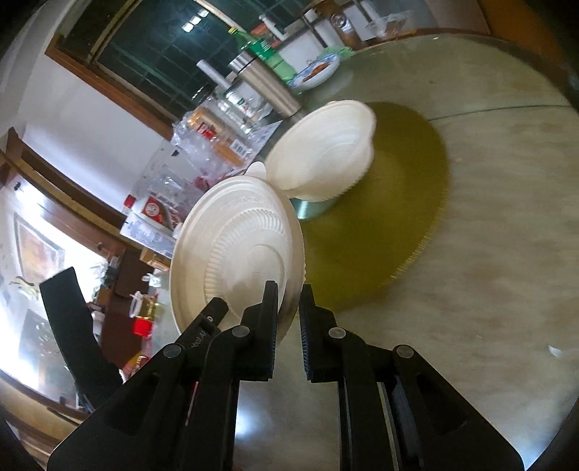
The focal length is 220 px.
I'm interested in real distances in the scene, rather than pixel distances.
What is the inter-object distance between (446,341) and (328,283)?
0.383ft

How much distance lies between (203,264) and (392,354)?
17.8 centimetres

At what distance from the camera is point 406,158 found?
0.648 feet

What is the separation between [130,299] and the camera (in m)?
1.118

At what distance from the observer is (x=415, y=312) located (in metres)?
0.148

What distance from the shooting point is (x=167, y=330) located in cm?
41.3

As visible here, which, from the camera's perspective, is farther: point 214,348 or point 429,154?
point 429,154

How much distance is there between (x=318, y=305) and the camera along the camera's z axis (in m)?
0.194

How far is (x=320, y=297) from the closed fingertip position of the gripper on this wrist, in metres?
0.076

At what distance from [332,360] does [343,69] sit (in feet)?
2.044

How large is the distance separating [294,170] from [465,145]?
0.211 metres

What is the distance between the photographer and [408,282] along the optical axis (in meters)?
0.164

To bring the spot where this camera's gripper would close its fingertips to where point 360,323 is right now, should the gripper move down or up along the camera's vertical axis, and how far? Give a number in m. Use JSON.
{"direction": "down", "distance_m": 0.038}

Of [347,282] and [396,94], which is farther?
[396,94]

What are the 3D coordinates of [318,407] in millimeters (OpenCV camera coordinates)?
(29, 154, 156)

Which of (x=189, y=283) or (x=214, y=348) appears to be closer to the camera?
(x=214, y=348)

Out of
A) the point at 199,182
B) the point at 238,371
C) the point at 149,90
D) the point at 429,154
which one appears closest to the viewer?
the point at 238,371

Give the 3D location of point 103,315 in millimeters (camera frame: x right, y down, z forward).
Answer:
(-1052, 448, 894)

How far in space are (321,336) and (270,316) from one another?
0.99 inches

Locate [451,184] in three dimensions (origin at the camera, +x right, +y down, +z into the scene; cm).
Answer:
(15.9, -5.1, 16.9)

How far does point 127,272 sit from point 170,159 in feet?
2.909

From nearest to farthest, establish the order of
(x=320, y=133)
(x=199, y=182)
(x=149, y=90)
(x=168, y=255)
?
(x=320, y=133) → (x=168, y=255) → (x=199, y=182) → (x=149, y=90)

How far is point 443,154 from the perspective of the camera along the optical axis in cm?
16.8

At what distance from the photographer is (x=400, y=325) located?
0.497ft

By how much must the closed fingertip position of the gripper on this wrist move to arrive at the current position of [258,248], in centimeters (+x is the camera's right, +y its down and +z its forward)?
(-2.6, -2.7, 5.9)

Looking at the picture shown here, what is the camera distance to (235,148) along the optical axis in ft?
1.455

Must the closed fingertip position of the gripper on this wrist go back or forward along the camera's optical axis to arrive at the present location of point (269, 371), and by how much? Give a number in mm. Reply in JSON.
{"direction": "back", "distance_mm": 63}
